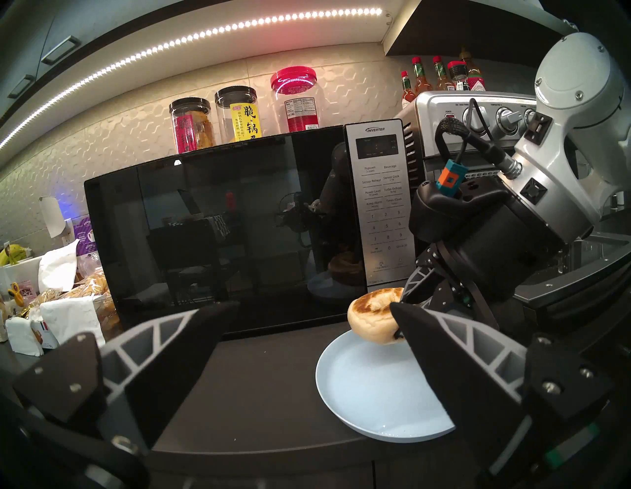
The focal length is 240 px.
Operator: Guess how far the spot at (373, 362) is from the lens.
(a) 28.1 centimetres
(b) 42.7 centimetres
Robot: a
Operator: Tell me the distance between the camera and the spot at (526, 99).
(a) 52.6 centimetres
(b) 15.9 centimetres
(c) 23.7 centimetres
(d) 35.3 centimetres
Robot: d
Operator: What's the distance to the spot at (519, 365) from the camera position?
(a) 9.1 centimetres
(b) 5.4 centimetres
(c) 3.2 centimetres
(d) 1.9 centimetres
Robot: b
Operator: The spot at (388, 231) or the spot at (498, 77): which one is nearer the camera?
(a) the spot at (498, 77)
(b) the spot at (388, 231)
Robot: b
Operator: Depth of the spot at (398, 365) from the viewer?
(a) 17.4 centimetres
(b) 26.8 centimetres
Robot: b
Operator: What's the depth of the spot at (115, 316) in this frame?
(a) 37.0 centimetres
(b) 78.8 centimetres
Robot: a
